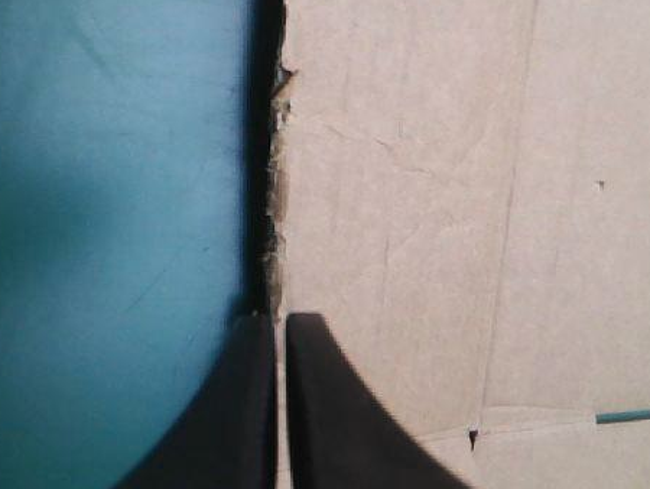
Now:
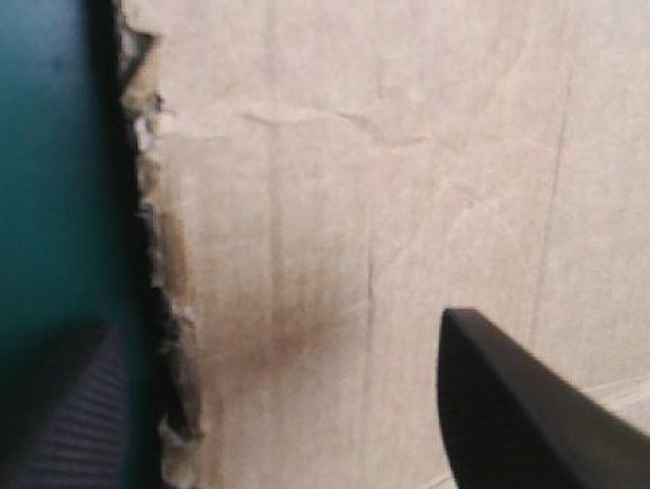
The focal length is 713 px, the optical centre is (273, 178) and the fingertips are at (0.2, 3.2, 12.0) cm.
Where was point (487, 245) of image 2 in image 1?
[460, 257]
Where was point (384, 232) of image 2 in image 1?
[397, 222]
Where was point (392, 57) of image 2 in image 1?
[408, 116]
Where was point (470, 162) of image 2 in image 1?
[450, 195]
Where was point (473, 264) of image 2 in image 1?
[450, 267]
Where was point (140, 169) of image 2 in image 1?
[273, 141]
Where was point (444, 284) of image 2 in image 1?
[431, 274]
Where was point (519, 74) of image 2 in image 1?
[481, 149]
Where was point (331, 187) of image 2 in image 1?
[368, 182]
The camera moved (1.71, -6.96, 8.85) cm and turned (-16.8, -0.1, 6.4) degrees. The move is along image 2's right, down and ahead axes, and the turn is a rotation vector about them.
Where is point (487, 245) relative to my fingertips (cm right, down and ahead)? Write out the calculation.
Same point in image 1: (460, 257)
Lens distortion: small
With the camera's turn undone = (460, 257) rotated by (16.8, 0.1, -6.4) degrees = (460, 25)
Parallax in y = 25 - 245 = -220 px
Pixels from centre = 25 - 178 = -153 px
Depth = (focal length * move down - pixels from centre * move ahead) / parallax = (713 * (-6.96) - (-153) * 8.85) / (-220) = (-4962.48 - (-1354.05)) / (-220) = -3608.43 / (-220) = 16.4 cm
Right of the camera = (x - centre x) * depth / focal length = (487 - 273) * 16.4 / 713 = 4.9 cm
Down from the camera = (y - centre y) * depth / focal length = (245 - 178) * 16.4 / 713 = 1.5 cm
From the fingertips = (right, down, depth) - fingertips = (4.9, 1.5, 16.4) - (0.2, 3.2, 12.0) = (4.7, -1.7, 4.4) cm
If I closed now, would that point be between the fingertips? no
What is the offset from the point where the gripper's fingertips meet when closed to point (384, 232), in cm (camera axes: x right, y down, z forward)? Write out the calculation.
Same point in image 1: (397, 222)
Lens distortion: small
With the camera's turn undone = (397, 222) rotated by (16.8, 0.1, -6.4) degrees = (394, -5)
Parallax in y = -5 - 232 = -237 px
Pixels from centre = -5 - 178 = -183 px
Depth = (focal length * move down - pixels from centre * move ahead) / parallax = (713 * (-6.96) - (-183) * 8.85) / (-237) = (-4962.48 - (-1619.55)) / (-237) = -3342.93 / (-237) = 14.1 cm
Right of the camera = (x - centre x) * depth / focal length = (384 - 273) * 14.1 / 713 = 2.2 cm
Down from the camera = (y - centre y) * depth / focal length = (232 - 178) * 14.1 / 713 = 1.1 cm
From the fingertips = (right, down, depth) - fingertips = (2.2, 1.1, 14.1) - (0.2, 3.2, 12.0) = (2.0, -2.1, 2.1) cm
If I closed now, would that point be between the fingertips? no
